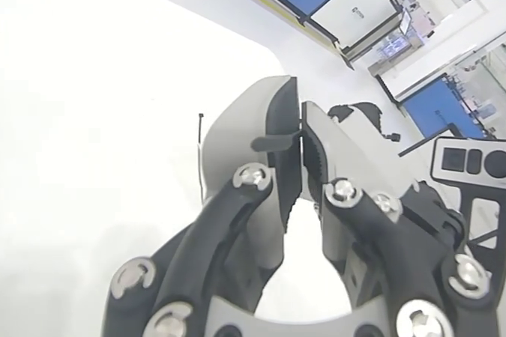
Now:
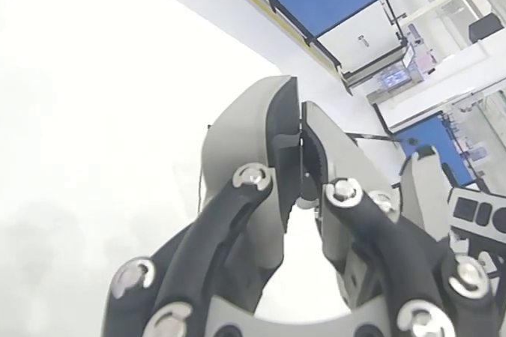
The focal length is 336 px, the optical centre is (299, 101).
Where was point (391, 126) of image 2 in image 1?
[396, 95]
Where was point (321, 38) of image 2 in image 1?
[314, 16]
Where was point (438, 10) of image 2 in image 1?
out of view
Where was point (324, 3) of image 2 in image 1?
out of view
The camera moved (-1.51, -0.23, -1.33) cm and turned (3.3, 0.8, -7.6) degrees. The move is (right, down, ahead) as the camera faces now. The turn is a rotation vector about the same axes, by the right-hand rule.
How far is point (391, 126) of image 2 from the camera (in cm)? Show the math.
Same point in image 1: (396, 95)
Lens distortion: small
With the camera's turn undone = (396, 95) rotated by (-3.3, -0.8, 7.6) degrees = (390, 127)
Shift in x = 390 - 391 = -1 px, too small to triangulate
Depth ≈ 431.5 cm
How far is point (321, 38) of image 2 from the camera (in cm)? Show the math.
Same point in image 1: (314, 16)
Lens distortion: small
With the camera's turn undone = (314, 16) rotated by (-3.3, -0.8, 7.6) degrees = (319, 39)
Shift in x = 319 - 321 = -2 px, too small to triangulate
Depth ≈ 351.0 cm
